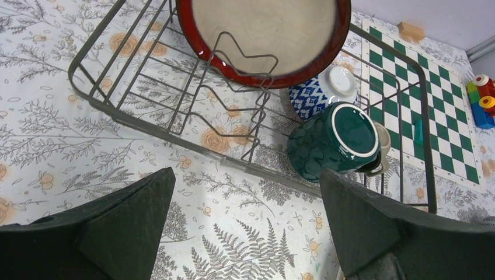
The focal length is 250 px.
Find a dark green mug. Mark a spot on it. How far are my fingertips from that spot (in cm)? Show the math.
Where the fingertips would meet: pixel (245, 174), depth ≈ 14.9 cm
Dark green mug: pixel (334, 142), depth ≈ 27.8 cm
Ahead = object depth - fingertip depth = 27.8 - 14.9 = 12.9 cm
Right of the fingertips ≈ 9.7 cm
Down from the fingertips ≈ -1.9 cm
Total distance = sqrt(ahead^2 + right^2 + down^2) = sqrt(12.9^2 + 9.7^2 + (-1.9)^2) = 16.3 cm
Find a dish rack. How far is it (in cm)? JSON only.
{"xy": [136, 76], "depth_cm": 32.1}
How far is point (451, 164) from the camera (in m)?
0.517
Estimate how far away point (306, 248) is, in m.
0.341
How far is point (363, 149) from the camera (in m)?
0.287
